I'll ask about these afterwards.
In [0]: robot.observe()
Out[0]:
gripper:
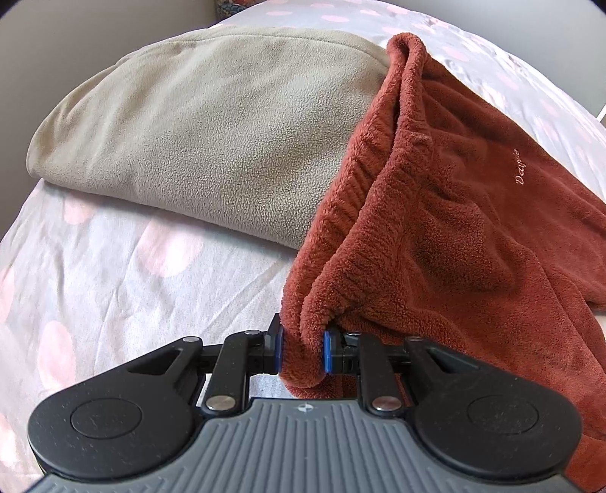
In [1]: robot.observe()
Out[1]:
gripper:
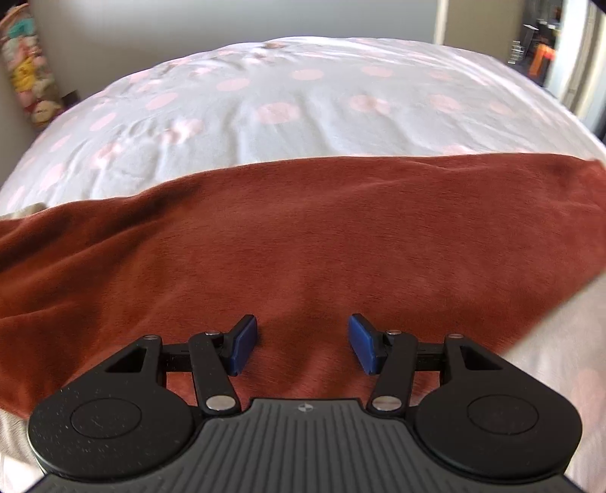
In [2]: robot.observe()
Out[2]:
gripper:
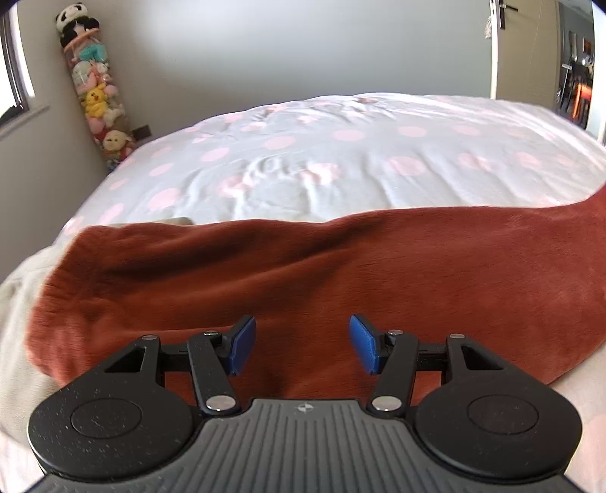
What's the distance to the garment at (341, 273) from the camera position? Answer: Approximately 0.265 metres.
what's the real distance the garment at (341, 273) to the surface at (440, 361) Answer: Approximately 0.179 metres.
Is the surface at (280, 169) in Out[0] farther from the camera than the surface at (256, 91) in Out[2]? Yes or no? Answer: No.
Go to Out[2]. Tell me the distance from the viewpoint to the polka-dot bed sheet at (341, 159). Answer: Approximately 0.497 metres.
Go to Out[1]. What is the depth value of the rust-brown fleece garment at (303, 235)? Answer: Approximately 0.223 metres.
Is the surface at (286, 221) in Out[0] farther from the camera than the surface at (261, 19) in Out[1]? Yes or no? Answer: No.
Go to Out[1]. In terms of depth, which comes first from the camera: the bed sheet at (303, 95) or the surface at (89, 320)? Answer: The surface at (89, 320).
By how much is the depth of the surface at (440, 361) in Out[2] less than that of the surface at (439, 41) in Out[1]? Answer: 1.093 metres.
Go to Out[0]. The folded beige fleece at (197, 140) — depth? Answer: Approximately 0.201 metres.
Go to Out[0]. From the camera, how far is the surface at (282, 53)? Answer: Approximately 0.238 metres.
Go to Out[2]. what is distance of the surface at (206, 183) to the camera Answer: Approximately 0.503 metres.
